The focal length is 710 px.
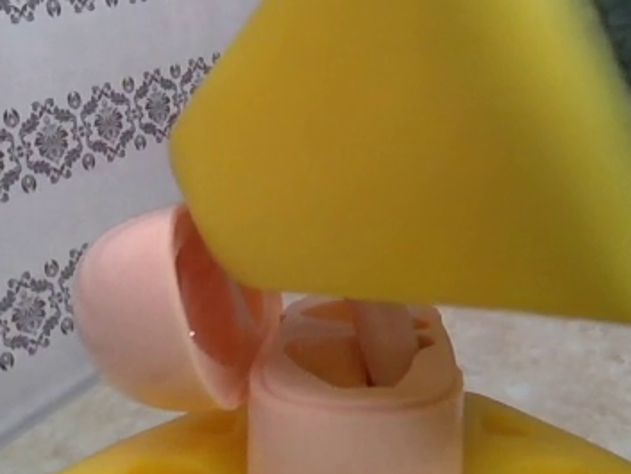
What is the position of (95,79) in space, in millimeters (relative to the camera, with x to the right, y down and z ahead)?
(-194, -139, 620)

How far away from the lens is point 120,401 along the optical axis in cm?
59.5

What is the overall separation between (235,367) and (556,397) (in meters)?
0.49

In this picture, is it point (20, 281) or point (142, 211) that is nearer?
point (20, 281)

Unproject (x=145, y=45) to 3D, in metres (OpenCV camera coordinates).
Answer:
(-0.160, -0.180, 0.658)

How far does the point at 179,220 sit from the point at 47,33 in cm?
56.9

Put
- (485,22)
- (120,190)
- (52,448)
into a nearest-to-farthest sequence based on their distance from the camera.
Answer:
1. (485,22)
2. (52,448)
3. (120,190)

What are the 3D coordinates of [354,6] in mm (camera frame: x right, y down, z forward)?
(2, -14, 41)

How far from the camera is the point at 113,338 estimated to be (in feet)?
0.25

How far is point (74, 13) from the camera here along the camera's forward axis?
0.59 metres

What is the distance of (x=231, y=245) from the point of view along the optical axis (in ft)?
0.19

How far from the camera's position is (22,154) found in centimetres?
57.7

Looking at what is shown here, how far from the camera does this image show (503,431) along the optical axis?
86 millimetres

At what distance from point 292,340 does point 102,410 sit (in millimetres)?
546

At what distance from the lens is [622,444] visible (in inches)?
18.60

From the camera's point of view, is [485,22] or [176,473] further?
[176,473]

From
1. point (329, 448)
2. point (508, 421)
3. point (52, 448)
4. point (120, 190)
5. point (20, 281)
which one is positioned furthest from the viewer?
point (120, 190)

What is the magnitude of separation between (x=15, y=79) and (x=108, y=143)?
10.4 cm

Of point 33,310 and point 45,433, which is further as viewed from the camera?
point 33,310

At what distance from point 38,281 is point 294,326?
57.2 cm

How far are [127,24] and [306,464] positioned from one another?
0.63 meters

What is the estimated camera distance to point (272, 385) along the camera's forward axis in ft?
0.24

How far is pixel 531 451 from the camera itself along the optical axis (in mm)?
81
